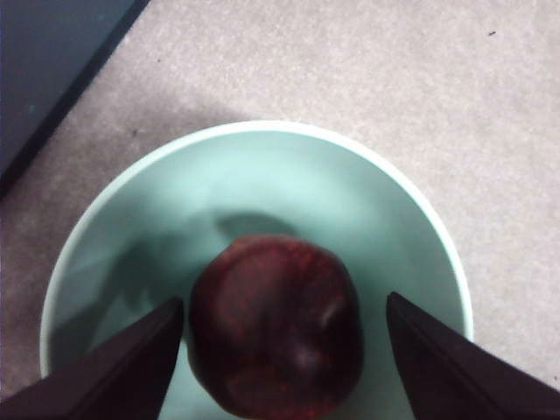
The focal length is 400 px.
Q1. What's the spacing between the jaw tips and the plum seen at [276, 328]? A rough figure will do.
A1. 2 cm

